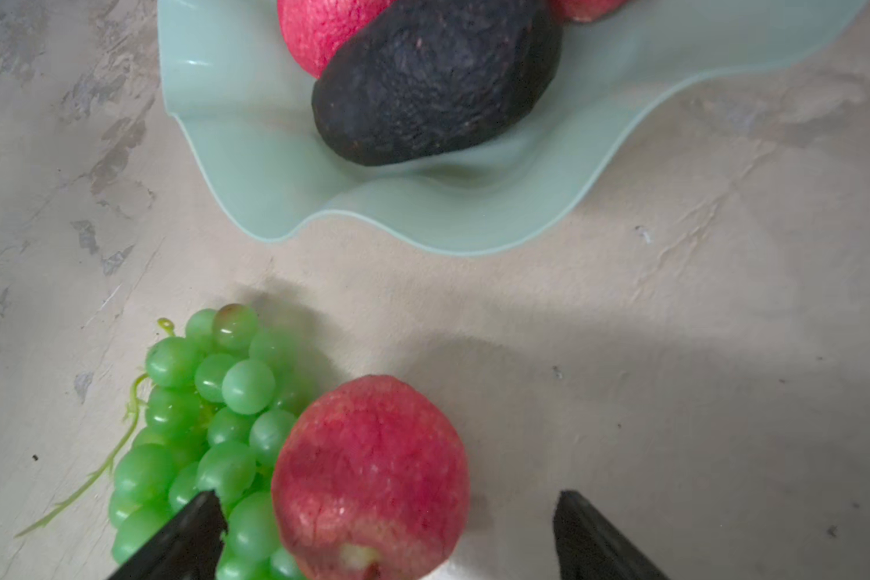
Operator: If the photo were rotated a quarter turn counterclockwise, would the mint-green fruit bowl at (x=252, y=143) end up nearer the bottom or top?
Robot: Bottom
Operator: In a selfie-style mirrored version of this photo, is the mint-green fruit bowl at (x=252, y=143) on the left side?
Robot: No
